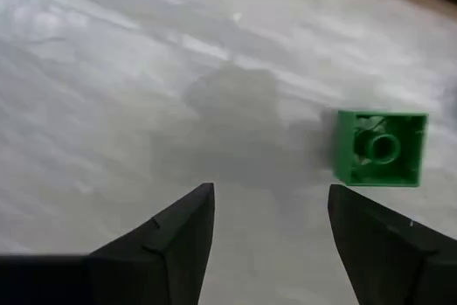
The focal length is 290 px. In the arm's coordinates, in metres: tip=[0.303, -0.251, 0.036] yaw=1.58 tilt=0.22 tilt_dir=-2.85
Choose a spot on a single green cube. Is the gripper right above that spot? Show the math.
Single green cube: at (379, 148)
Spot straight below the gripper: (272, 174)
Gap right in the image: about 0.046 m
Gap up in the image: about 0.017 m
Image right, in the arm's axes = (cos(yaw), sin(yaw)) = (cos(1.58), sin(1.58)) = (-0.009, 1.000)
Image up, in the arm's axes = (-sin(yaw), cos(yaw)) = (-1.000, -0.009)
Move = gap right * image right + gap up * image up = 0.046 * (-0.009, 1.000) + 0.017 * (-1.000, -0.009) = (-0.017, 0.046) m
Target = tip + move = (0.303, -0.251) + (-0.017, 0.046) = (0.286, -0.205) m
Length of the move = sqrt((-0.017)^2 + 0.046^2) = 0.049 m
Lined up (within 0.02 m)? 0.049 >= 0.02, so no
